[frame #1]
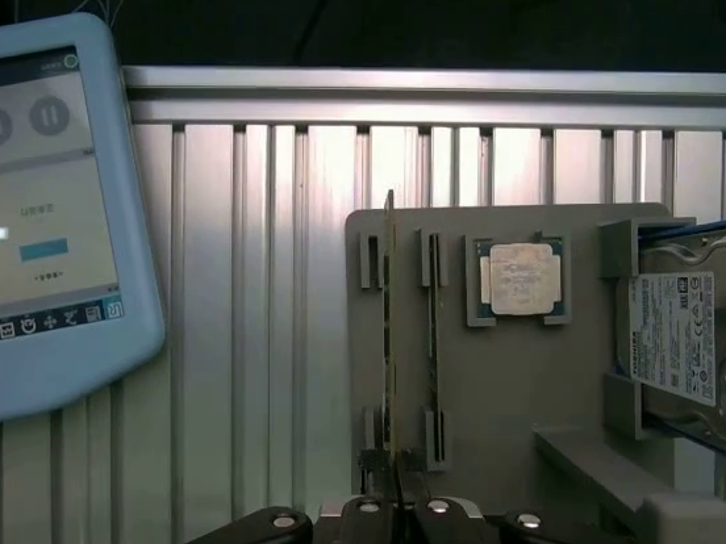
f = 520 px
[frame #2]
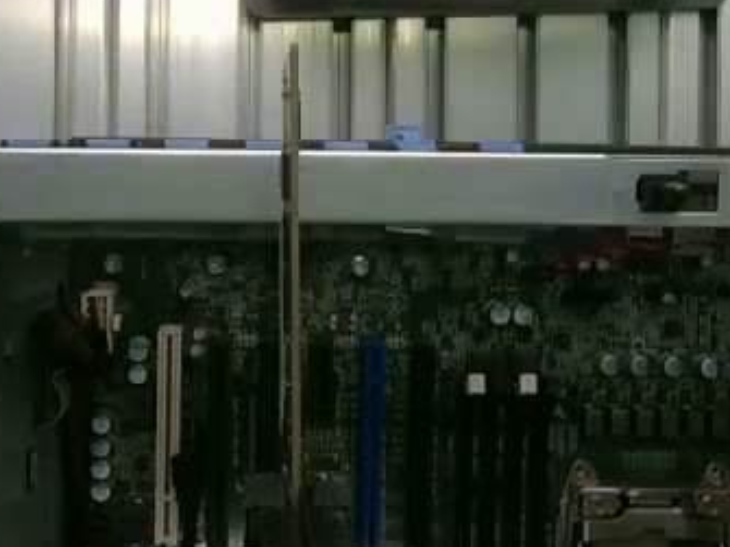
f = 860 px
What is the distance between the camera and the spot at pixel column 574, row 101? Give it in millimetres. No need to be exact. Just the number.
382
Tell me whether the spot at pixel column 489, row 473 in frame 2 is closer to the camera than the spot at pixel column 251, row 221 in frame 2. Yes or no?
No
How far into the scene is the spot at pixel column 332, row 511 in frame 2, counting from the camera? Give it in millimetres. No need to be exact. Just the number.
140
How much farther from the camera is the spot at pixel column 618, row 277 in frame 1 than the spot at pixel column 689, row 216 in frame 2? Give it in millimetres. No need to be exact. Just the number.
106
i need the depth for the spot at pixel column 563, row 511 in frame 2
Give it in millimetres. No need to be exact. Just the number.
371
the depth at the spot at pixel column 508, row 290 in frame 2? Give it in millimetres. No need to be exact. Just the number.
364
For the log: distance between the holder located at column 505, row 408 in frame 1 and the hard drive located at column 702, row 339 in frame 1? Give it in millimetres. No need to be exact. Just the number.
123
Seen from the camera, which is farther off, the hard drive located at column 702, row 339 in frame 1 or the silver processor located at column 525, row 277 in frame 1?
silver processor
